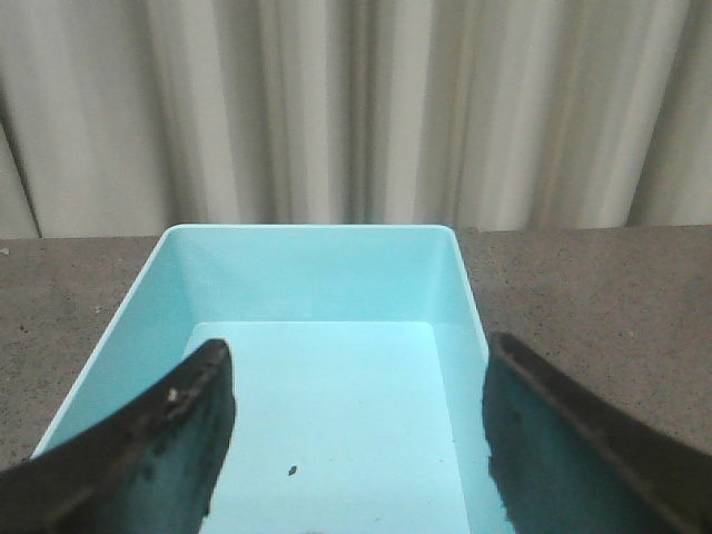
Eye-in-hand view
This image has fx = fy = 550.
approach-axis distance from the fingertips to the blue box at 349,325: 35.6 cm
